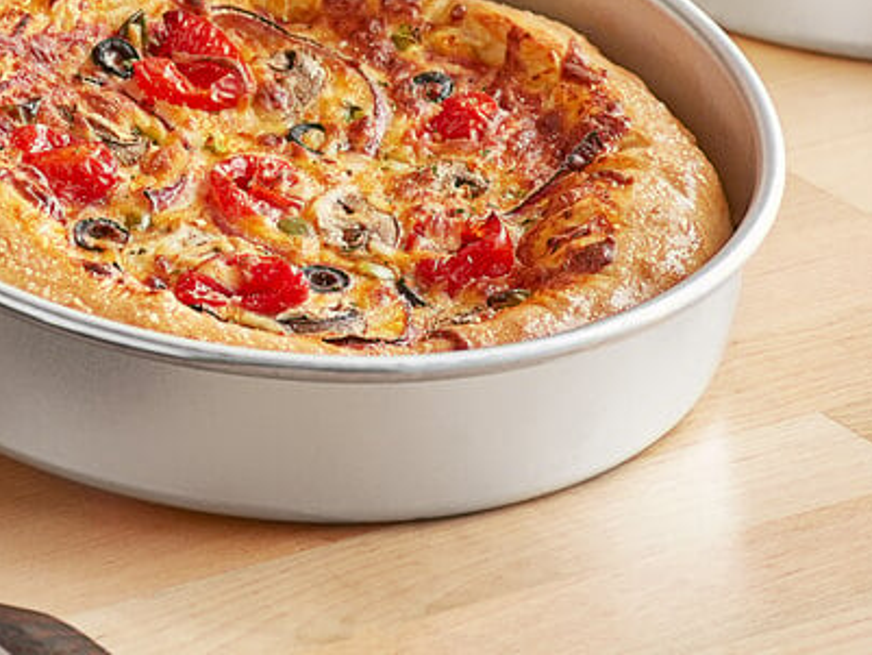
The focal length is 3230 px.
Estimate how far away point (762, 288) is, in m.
0.904
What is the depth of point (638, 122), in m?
0.894
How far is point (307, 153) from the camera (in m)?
0.892
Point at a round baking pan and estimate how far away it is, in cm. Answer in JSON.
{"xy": [268, 392], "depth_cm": 75.2}
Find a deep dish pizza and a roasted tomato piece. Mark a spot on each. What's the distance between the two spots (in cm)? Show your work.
Deep dish pizza: pixel (279, 157), depth ≈ 88.6 cm
Roasted tomato piece: pixel (246, 286), depth ≈ 82.2 cm
Offset across the image ≈ 3.1 cm
Depth offset = 88.6 - 82.2 = 6.4 cm
Distance = sqrt(offset across the image^2 + depth offset^2) = sqrt(3.1^2 + 6.4^2) = 7.1 cm
